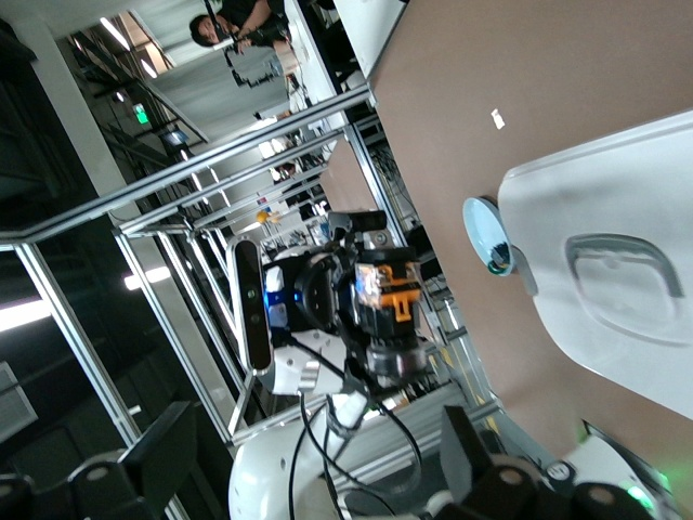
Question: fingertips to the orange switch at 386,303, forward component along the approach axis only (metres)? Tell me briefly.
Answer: Looks like 0.119 meters.

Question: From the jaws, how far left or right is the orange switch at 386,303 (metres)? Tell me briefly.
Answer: It's 0.036 meters to the right.

